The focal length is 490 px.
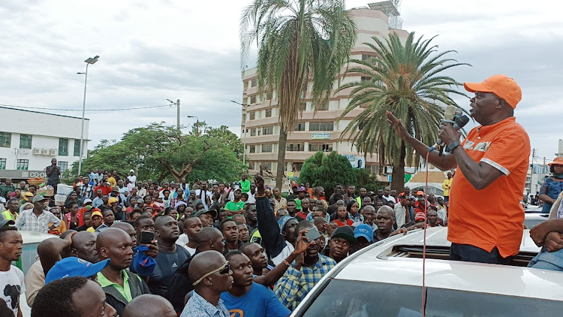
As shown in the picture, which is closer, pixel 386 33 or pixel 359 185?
pixel 359 185

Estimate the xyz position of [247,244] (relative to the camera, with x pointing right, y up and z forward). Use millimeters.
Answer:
(-313, -789, 4465)

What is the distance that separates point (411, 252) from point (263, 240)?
253cm

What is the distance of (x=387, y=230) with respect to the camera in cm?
688

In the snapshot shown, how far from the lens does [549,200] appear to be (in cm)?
695

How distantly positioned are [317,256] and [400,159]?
17.0 m

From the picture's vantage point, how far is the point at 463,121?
299 centimetres

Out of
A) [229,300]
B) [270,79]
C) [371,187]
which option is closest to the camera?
[229,300]

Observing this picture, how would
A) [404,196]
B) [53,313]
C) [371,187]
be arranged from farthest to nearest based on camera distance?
[371,187] > [404,196] > [53,313]

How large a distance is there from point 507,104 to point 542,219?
9.75 feet

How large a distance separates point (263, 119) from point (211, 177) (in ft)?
111

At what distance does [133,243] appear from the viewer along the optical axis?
186 inches

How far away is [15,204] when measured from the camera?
33.3ft

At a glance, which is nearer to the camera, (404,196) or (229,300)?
(229,300)

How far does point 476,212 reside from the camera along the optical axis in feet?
10.1

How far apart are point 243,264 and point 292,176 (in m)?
41.9

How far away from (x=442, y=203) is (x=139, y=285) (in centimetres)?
1356

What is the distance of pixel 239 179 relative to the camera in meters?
32.2

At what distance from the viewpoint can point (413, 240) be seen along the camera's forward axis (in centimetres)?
348

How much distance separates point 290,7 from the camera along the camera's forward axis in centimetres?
1744

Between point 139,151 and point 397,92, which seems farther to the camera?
point 139,151

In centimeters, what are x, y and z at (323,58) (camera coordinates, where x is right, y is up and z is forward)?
(152, 363, 1778)

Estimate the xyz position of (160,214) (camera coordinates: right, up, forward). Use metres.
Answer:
(-2.59, -1.19, 10.39)
